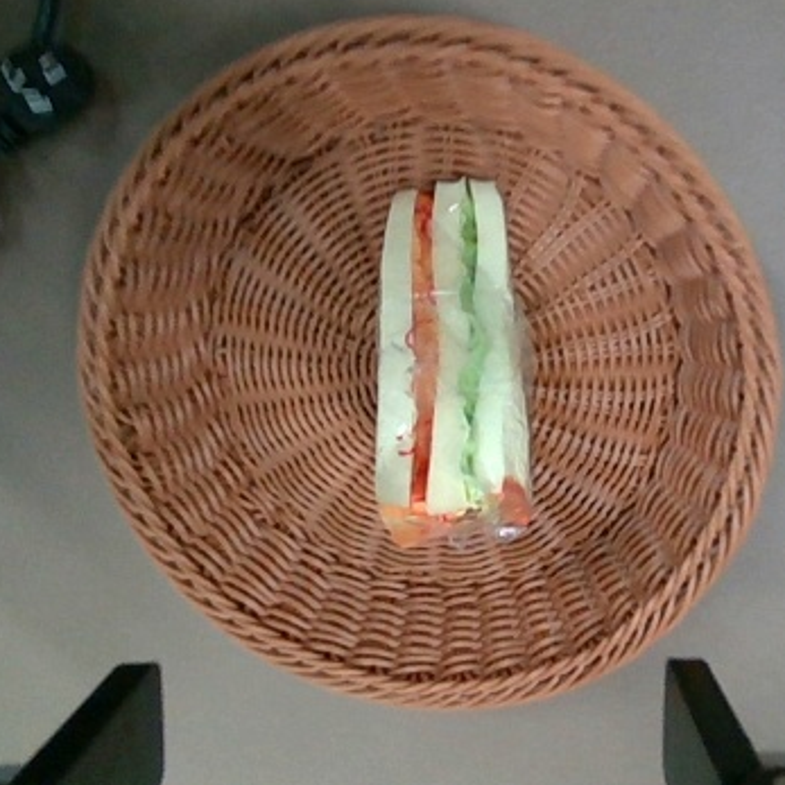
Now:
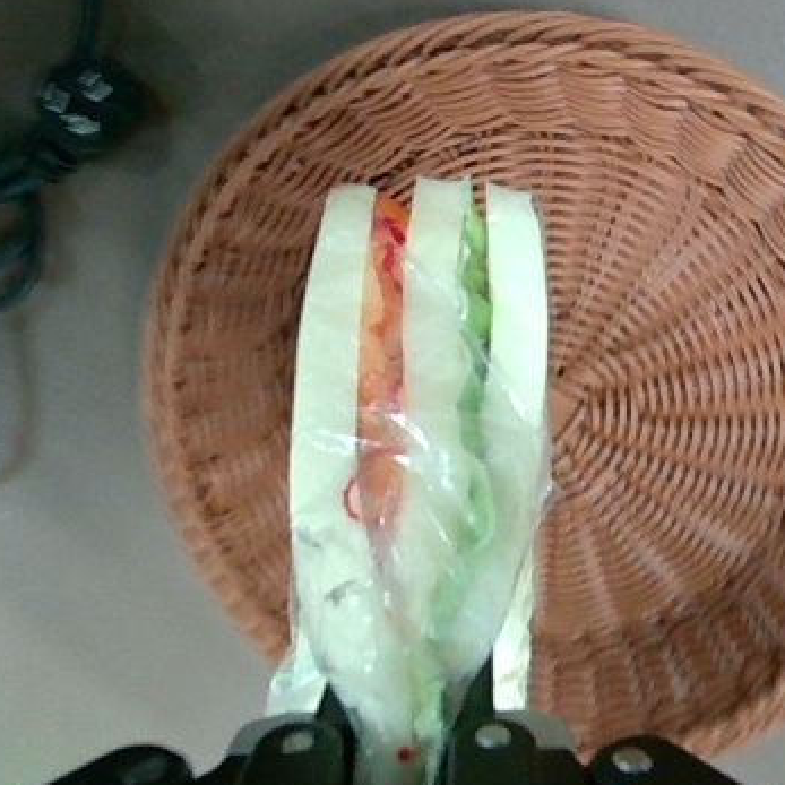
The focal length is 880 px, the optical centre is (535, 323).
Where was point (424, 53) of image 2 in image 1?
[338, 47]
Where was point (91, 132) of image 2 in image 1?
[45, 110]
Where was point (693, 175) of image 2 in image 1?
[574, 167]
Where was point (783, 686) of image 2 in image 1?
[639, 617]
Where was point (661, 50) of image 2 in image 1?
[539, 54]
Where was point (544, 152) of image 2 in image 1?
[445, 143]
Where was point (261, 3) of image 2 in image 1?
[204, 4]
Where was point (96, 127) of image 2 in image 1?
[49, 106]
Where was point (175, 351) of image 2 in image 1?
[108, 304]
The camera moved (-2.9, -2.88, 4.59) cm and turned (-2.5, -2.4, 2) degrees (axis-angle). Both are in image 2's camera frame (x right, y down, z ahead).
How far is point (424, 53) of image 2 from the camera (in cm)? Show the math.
Match in image 1: (338, 47)
Lens distortion: small
Corrected for the turn = (338, 47) rotated by (2.5, 2.4, -2) degrees = (364, 13)
Parallax in x = 364 - 424 = -60 px
Pixels from centre = 364 - 535 = -171 px
Depth = (focal length × move right - pixels from centre × move ahead) / parallax = (880 × (-2.9) - (-171) × 4.59) / (-60) = (-2552 - (-784.89)) / (-60) = -1767.11 / (-60) = 29.5 cm
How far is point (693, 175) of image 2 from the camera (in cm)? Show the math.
Match in image 1: (574, 167)
Lens distortion: small
Corrected for the turn = (574, 167) rotated by (2.5, 2.4, -2) degrees = (605, 125)
Parallax in x = 605 - 693 = -88 px
Pixels from centre = 605 - 535 = 70 px
Depth = (focal length × move right - pixels from centre × move ahead) / parallax = (880 × (-2.9) - 70 × 4.59) / (-88) = (-2552 - 321.3) / (-88) = -2873.3 / (-88) = 32.7 cm
